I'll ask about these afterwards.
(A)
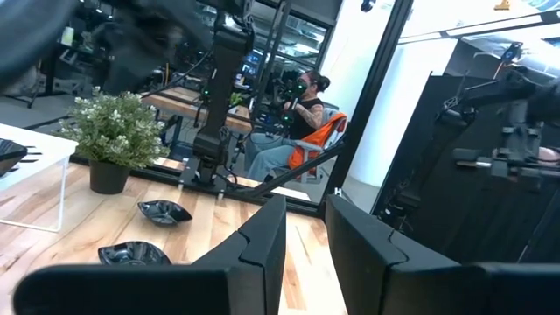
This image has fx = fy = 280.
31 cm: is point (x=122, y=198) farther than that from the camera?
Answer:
yes
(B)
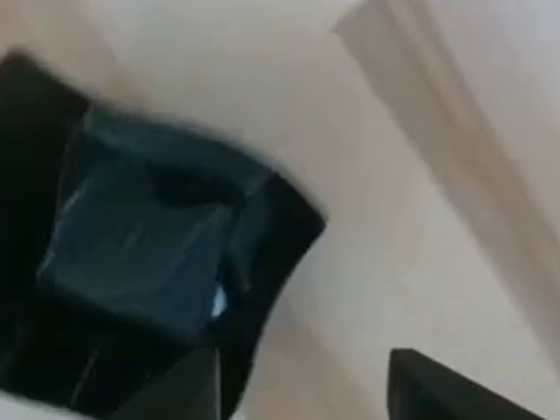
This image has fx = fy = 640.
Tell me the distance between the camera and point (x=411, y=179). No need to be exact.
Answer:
18 cm
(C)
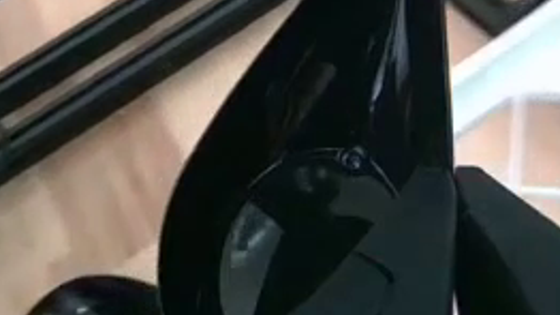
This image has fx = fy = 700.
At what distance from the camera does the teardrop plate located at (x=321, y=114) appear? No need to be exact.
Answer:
13 cm
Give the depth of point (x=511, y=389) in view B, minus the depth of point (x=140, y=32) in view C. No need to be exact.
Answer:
-30 cm
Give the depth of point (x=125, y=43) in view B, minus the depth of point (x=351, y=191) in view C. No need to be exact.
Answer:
6 cm
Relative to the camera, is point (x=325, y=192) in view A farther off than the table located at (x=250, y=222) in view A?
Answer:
yes
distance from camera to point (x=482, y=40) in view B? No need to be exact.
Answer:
17 cm
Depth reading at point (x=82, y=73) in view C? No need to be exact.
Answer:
49 cm
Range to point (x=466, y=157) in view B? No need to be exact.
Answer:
18 cm
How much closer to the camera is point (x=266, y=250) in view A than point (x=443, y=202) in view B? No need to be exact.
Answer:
12 cm
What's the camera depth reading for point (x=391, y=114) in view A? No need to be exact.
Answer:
371 cm
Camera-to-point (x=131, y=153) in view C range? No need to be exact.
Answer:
45 cm
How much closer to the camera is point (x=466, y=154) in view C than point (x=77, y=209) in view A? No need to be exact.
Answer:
15 cm
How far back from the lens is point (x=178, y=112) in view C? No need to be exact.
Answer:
46 cm
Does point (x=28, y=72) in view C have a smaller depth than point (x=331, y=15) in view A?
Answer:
yes
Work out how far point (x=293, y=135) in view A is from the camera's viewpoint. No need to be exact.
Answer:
239 cm
